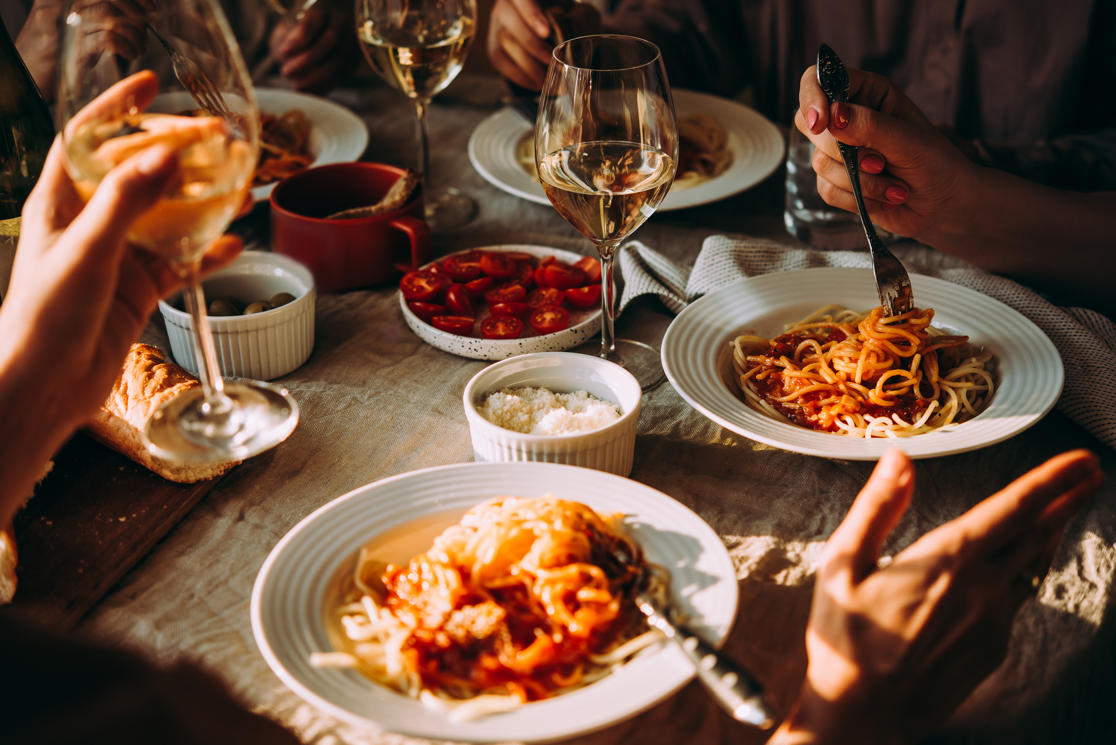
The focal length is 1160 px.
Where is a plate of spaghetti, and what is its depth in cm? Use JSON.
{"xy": [860, 364], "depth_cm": 75.2}
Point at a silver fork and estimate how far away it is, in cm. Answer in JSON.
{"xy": [881, 254], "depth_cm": 78.9}
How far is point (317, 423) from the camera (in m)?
0.761
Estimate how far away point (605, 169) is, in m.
0.721
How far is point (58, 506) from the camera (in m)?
0.672
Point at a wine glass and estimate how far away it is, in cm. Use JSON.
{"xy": [608, 160], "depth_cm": 72.2}
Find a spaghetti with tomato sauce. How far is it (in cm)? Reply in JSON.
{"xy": [499, 606], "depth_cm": 56.8}
